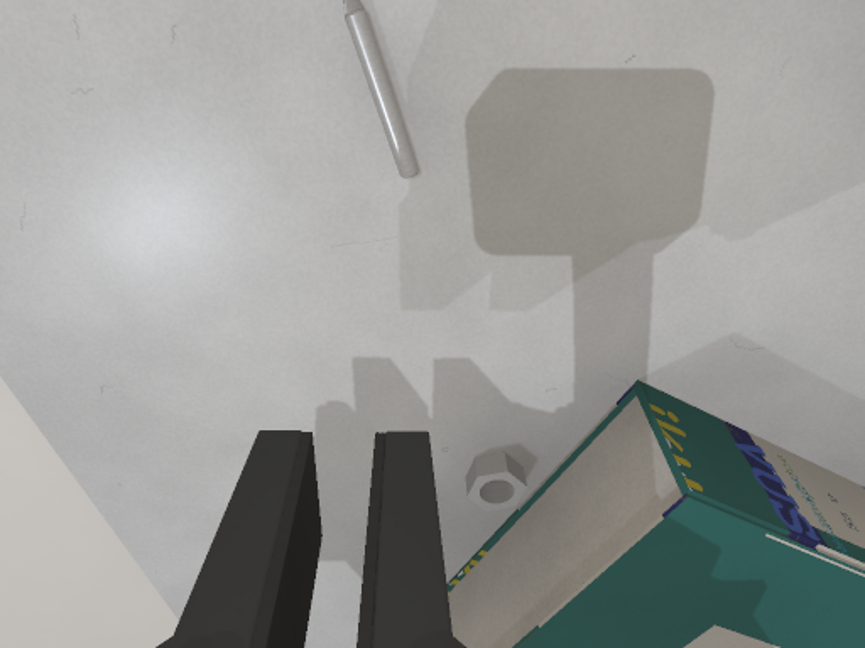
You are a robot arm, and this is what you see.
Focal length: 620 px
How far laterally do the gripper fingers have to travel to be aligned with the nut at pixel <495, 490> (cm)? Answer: right: 3.0 centimeters
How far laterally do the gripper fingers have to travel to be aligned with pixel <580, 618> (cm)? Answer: right: 4.6 centimeters
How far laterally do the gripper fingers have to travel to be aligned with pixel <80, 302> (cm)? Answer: left: 5.8 centimeters
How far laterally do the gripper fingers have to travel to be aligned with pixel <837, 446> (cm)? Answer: right: 11.5 centimeters
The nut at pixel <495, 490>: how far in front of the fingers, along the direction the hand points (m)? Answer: 0.041 meters
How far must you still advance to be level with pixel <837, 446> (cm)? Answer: 4.4 centimeters
